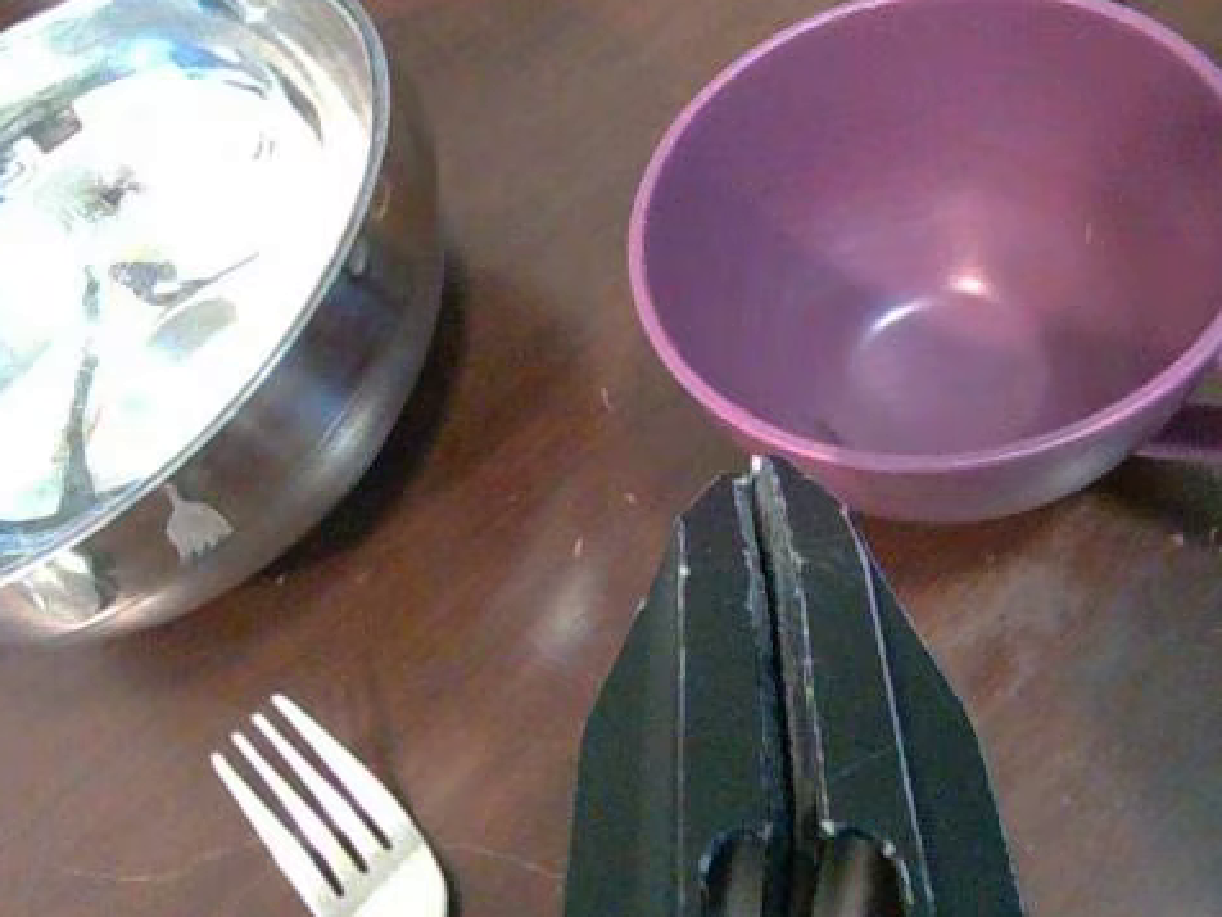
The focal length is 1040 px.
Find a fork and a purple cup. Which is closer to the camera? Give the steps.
Fork: pixel (350, 848), depth ≈ 20.0 cm
Purple cup: pixel (953, 232), depth ≈ 23.0 cm
Comparison: 20.0 < 23.0
Closer: fork
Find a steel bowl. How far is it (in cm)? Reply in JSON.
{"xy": [132, 250], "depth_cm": 26.4}
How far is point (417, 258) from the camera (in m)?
0.23
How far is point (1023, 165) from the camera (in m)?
0.21
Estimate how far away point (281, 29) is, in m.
0.26
